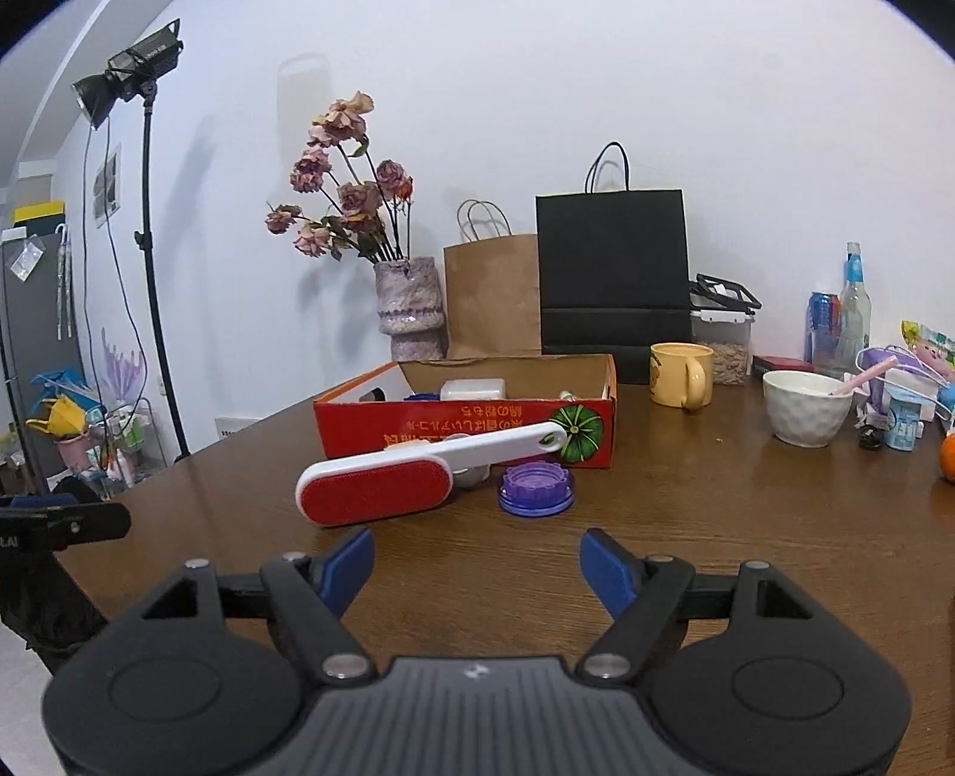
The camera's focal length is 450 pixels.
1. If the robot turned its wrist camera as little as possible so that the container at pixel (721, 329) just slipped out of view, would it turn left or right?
Left
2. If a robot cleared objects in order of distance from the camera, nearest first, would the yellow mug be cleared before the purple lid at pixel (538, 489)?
No
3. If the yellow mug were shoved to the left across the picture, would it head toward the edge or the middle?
The middle
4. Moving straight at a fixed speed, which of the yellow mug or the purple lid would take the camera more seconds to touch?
The yellow mug
